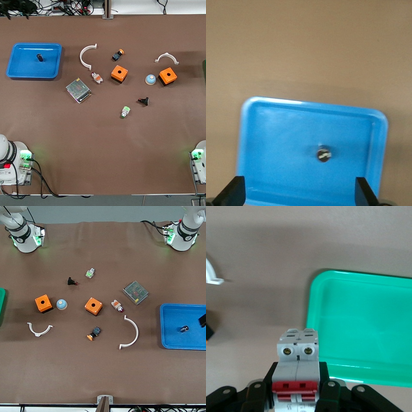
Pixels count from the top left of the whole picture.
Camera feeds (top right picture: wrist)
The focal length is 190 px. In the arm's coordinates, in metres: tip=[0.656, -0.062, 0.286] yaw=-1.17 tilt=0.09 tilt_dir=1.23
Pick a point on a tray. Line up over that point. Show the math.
Tray: at (276, 138)
Spot straight below the gripper: (315, 138)
Offset right in the image: about -0.098 m
Offset up in the image: about 0.002 m
Image right, in the arm's axes = (cos(yaw), sin(yaw)) = (cos(-1.17), sin(-1.17)) = (0.390, -0.921)
Image up, in the arm's axes = (-sin(yaw), cos(yaw)) = (0.921, 0.390)
Move = offset right * image right + offset up * image up = -0.098 * (0.390, -0.921) + 0.002 * (0.921, 0.390) = (-0.036, 0.091) m
Target = tip + move = (0.656, -0.062) + (-0.036, 0.091) = (0.620, 0.029) m
Distance to move = sqrt((-0.036)^2 + 0.091^2) = 0.098 m
Lined up before moving (within 0.02 m)? 0.098 >= 0.02, so no
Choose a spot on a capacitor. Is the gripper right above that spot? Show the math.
Capacitor: at (323, 153)
Spot straight below the gripper: (315, 138)
Offset right in the image: about 0.018 m
Offset up in the image: about -0.026 m
Image right, in the arm's axes = (cos(yaw), sin(yaw)) = (cos(-1.17), sin(-1.17)) = (0.390, -0.921)
Image up, in the arm's axes = (-sin(yaw), cos(yaw)) = (0.921, 0.390)
Move = offset right * image right + offset up * image up = 0.018 * (0.390, -0.921) + (-0.026) * (0.921, 0.390) = (-0.017, -0.027) m
Target = tip + move = (0.656, -0.062) + (-0.017, -0.027) = (0.639, -0.089) m
Distance to move = sqrt((-0.017)^2 + (-0.027)^2) = 0.032 m
Lined up (within 0.02 m)? 0.032 >= 0.02, so no
